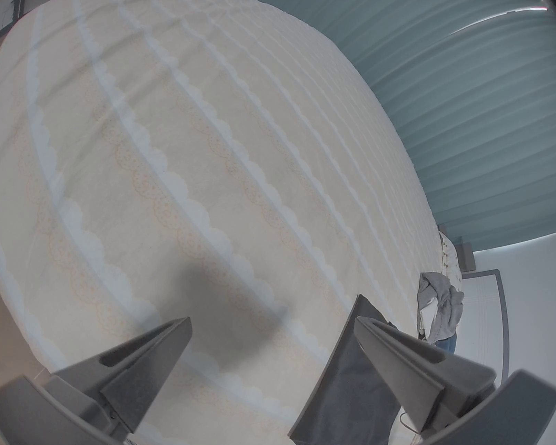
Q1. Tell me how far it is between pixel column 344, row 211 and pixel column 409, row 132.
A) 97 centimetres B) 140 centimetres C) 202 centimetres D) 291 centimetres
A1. B)

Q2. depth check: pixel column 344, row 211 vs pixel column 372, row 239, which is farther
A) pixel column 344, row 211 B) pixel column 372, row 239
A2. B)

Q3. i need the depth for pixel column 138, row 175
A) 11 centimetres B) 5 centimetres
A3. A)

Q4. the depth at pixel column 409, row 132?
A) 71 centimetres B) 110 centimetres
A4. B)

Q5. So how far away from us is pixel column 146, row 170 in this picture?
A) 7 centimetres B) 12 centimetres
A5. B)

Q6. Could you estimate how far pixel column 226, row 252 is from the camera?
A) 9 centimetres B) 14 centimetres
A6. B)

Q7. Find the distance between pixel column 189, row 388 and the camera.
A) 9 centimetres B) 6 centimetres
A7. A)

